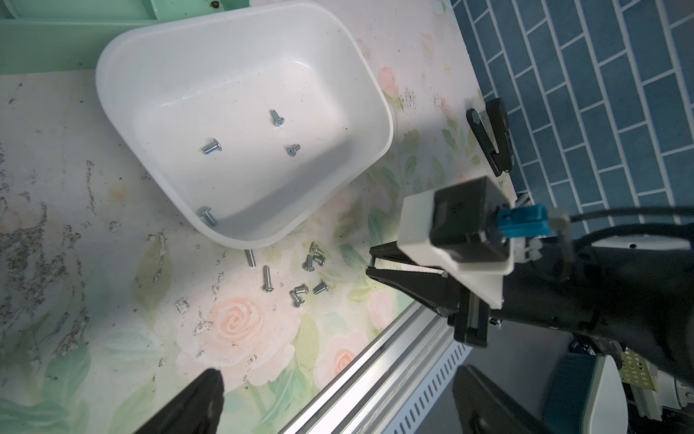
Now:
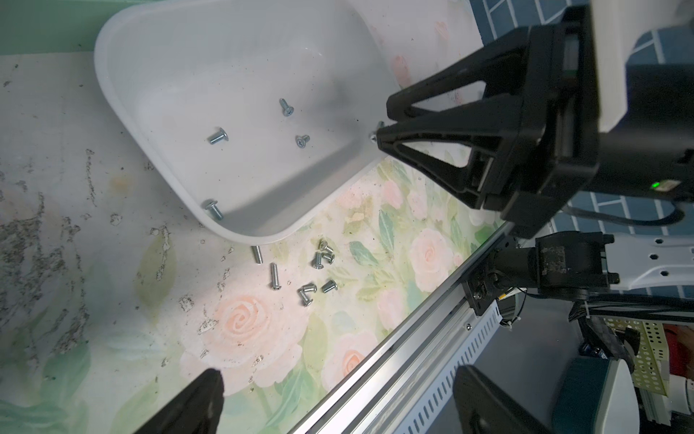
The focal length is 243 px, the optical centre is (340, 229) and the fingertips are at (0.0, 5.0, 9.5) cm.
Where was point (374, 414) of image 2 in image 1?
[365, 411]
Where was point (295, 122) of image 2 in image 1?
[285, 131]
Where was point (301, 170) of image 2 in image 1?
[292, 177]
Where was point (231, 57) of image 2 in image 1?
[224, 72]
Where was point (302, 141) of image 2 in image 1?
[292, 150]
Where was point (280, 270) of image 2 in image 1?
[272, 273]
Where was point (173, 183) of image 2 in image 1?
[169, 191]
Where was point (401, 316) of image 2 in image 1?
[391, 316]
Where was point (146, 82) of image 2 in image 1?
[143, 97]
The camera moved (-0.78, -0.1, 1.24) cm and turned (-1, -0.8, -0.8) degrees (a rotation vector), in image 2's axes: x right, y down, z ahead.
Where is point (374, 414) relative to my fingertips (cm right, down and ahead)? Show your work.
Match in image 1: (365, 411)
Lens distortion: small
Corrected for the turn = (365, 411) rotated by (1, 0.8, 0.8) degrees = (366, 405)
Shift in y = 405 − 414 = -9 px, too small to triangulate
Depth by eye ≈ 28.4 cm
Right of the camera ≈ 4.0 cm
Down from the camera ≈ 20.2 cm
Offset = (right, down, depth) − fingertips = (4.0, 20.2, 28.4) − (0.0, 5.0, 9.5) = (4.0, 15.2, 18.9) cm
Between the fingers? no
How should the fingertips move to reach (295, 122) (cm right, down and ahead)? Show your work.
Match in image 1: (285, 131)
Lens distortion: small
Corrected for the turn = (285, 131) rotated by (1, 0.8, 0.8) degrees = (290, 126)
Shift in x = 290 − 295 = -5 px, too small to triangulate
Depth by eye ≈ 26.7 cm
Right of the camera ≈ -5.0 cm
Down from the camera ≈ -11.1 cm
Offset = (right, down, depth) − fingertips = (-5.0, -11.1, 26.7) − (0.0, 5.0, 9.5) = (-5.0, -16.1, 17.2) cm
Between the fingers? no
